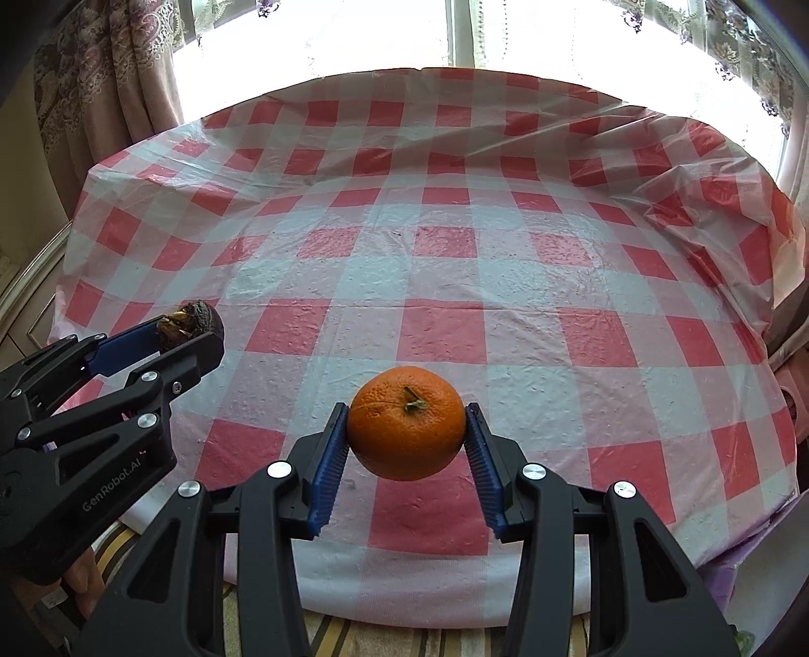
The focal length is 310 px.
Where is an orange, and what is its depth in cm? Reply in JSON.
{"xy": [405, 416], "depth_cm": 9.9}
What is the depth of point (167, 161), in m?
0.324
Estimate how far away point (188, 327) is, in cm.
12.8
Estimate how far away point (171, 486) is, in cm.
13.7
